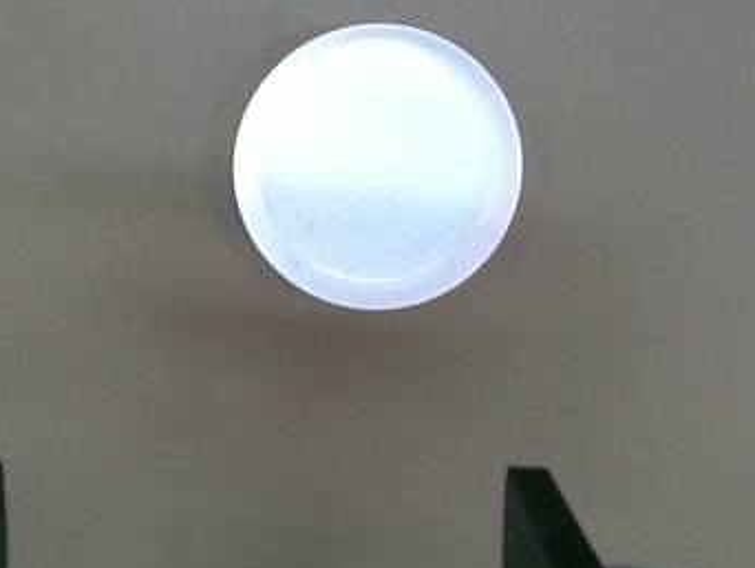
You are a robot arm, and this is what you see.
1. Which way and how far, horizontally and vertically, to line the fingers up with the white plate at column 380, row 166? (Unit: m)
Move 0.054 m to the right and 0.020 m up to align with the white plate.
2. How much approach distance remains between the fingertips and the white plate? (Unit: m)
I'd say 0.395 m.
